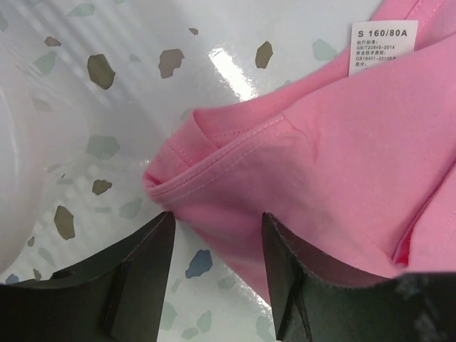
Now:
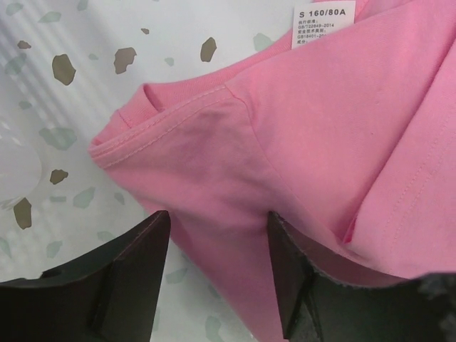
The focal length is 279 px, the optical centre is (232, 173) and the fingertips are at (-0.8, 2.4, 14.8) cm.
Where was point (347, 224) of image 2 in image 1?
[396, 244]
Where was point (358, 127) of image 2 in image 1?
[412, 152]
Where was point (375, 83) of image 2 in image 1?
[431, 109]
